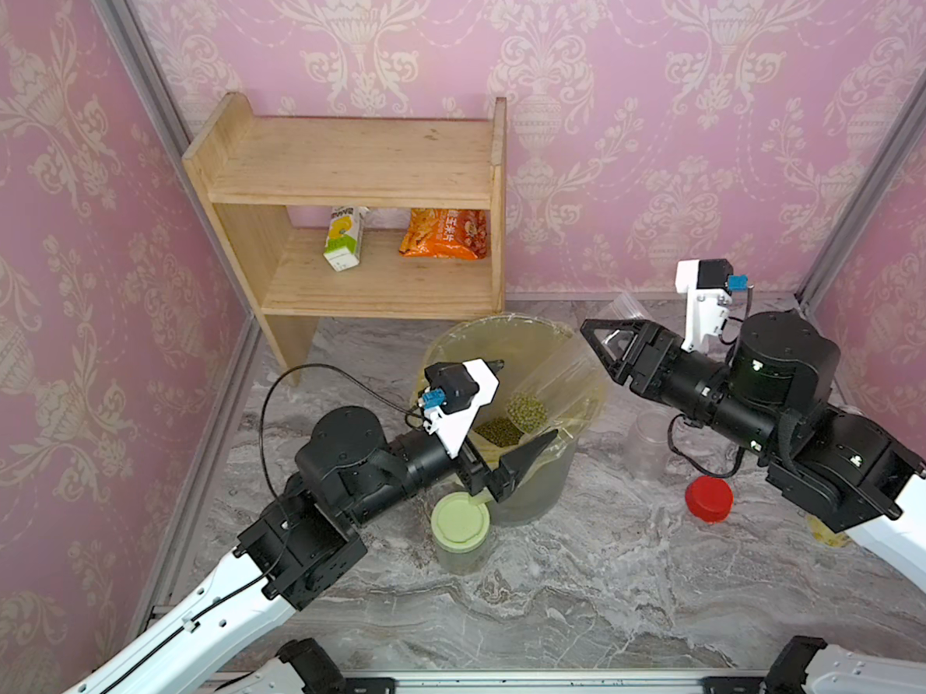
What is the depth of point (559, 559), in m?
0.880
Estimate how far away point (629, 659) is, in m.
0.793
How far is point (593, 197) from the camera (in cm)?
107.2
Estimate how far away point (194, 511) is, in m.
0.956
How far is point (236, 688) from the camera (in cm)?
59.0
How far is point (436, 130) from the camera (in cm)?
85.6
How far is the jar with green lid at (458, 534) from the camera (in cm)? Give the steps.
Edges: (429, 534), (488, 534)
True size: about 7.7 cm
Size in the image = 488 - 429 = 59 px
Focal length: about 580 px
Distance = focal length * true size / size in the image = 580 * 7.7 / 59 = 75.7 cm
